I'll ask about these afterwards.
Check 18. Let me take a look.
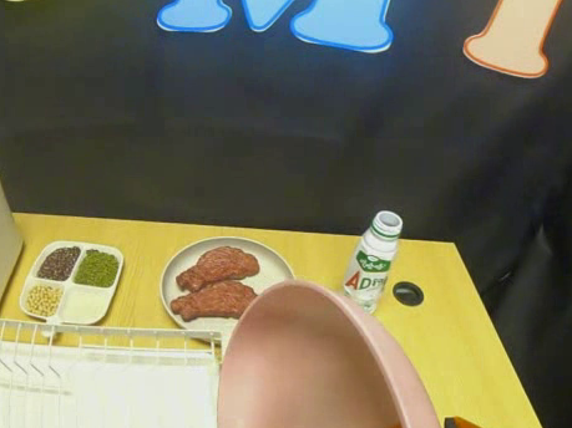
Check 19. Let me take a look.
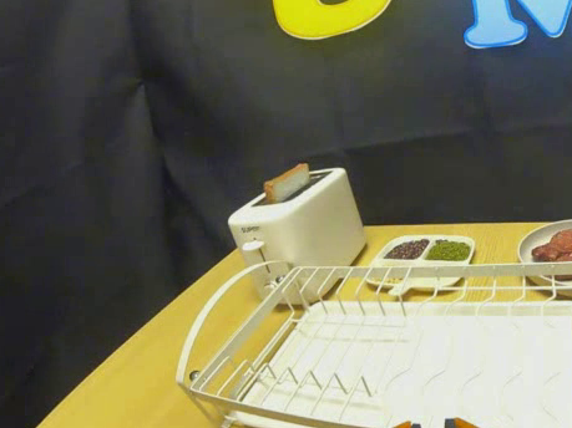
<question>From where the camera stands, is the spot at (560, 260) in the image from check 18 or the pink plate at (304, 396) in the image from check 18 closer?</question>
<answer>the pink plate at (304, 396) in the image from check 18</answer>
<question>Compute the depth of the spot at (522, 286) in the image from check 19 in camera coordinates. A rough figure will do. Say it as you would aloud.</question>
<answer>forty-five centimetres</answer>
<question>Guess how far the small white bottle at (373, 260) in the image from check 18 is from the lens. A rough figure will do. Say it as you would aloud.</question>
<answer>fifty centimetres</answer>
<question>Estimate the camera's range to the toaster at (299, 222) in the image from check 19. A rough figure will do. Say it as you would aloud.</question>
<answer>fifty-seven centimetres</answer>
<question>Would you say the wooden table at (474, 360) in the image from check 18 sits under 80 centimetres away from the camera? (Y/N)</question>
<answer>Y</answer>
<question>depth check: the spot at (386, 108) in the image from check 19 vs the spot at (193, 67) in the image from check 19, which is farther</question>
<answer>the spot at (193, 67) in the image from check 19</answer>
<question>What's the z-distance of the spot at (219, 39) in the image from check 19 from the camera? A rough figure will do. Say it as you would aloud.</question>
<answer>eighty-seven centimetres</answer>
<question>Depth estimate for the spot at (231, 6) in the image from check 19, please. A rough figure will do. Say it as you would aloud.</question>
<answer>eighty-three centimetres</answer>
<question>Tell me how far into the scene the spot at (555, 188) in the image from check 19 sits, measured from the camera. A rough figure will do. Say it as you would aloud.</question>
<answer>sixty centimetres</answer>
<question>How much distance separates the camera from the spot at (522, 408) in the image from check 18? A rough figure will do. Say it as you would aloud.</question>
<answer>forty-four centimetres</answer>
